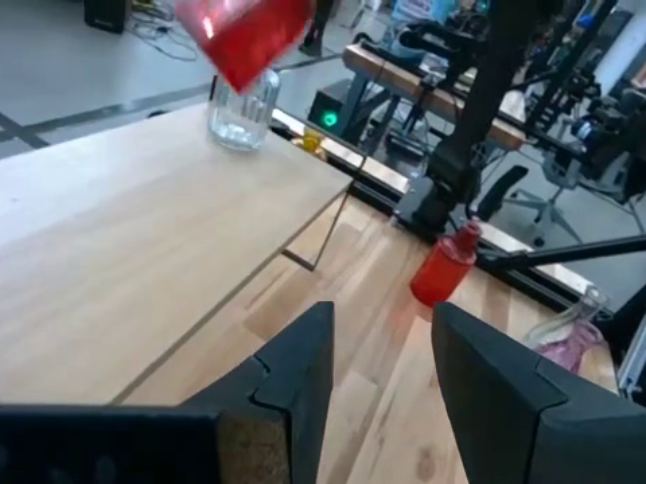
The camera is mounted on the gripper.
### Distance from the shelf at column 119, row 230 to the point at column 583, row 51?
About 2233 millimeters

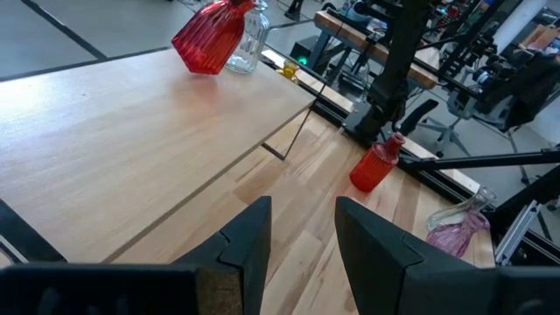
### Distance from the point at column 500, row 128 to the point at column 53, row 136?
About 3431 millimeters

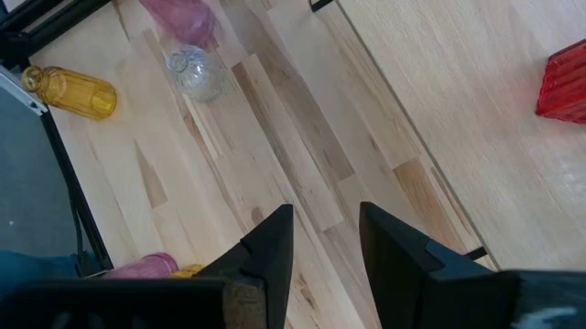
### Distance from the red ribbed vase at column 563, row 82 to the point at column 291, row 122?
About 296 millimeters

